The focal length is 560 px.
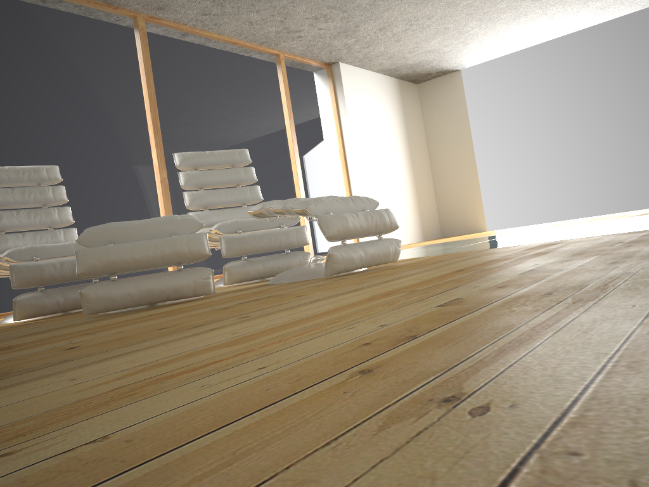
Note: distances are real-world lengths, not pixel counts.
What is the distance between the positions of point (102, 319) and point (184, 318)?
654 millimetres

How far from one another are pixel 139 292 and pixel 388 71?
6259mm

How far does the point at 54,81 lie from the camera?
14.1 feet

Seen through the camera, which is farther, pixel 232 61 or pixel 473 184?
pixel 473 184

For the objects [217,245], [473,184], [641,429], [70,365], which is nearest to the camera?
[641,429]

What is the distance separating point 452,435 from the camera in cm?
42

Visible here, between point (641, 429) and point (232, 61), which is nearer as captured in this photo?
point (641, 429)

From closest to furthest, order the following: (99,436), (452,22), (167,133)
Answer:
1. (99,436)
2. (167,133)
3. (452,22)

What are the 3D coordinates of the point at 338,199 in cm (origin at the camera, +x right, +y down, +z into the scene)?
(7, -14, 286)

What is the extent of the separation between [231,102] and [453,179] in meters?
4.10

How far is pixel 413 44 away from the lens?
22.7ft

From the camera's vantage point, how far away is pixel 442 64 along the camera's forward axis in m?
7.98

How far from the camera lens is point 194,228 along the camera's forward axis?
104 inches

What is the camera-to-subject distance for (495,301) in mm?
1079

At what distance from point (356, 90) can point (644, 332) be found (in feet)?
23.1

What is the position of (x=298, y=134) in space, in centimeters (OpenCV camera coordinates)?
(-30, -107, 657)

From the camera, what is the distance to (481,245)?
368cm

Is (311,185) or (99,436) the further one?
(311,185)

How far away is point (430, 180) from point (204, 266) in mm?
4629

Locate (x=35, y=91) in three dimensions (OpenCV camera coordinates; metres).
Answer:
(-2.15, -1.00, 4.17)

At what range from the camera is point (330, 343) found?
0.90 metres

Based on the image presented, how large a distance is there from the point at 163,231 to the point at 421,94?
6.95 m

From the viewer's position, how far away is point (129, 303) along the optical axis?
2.42 m
